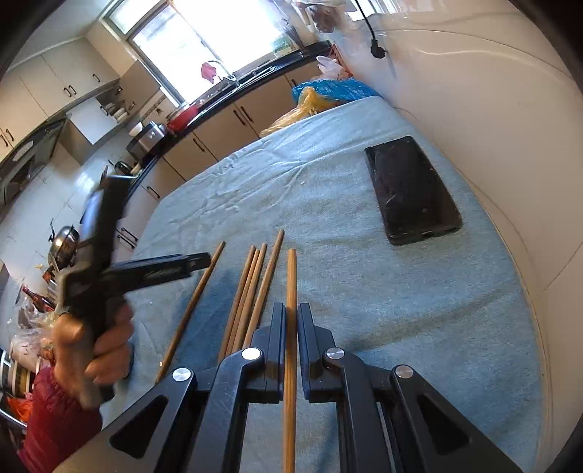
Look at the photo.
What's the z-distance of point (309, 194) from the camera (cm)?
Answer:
28.8 centimeters.
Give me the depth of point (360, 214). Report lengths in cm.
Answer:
23.1 centimeters.
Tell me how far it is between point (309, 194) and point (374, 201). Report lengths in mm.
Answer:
90 millimeters.
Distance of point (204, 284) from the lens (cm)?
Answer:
28.8 centimeters.
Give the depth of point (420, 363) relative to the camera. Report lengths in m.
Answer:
0.124 meters.
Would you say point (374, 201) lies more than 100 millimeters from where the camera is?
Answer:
Yes.
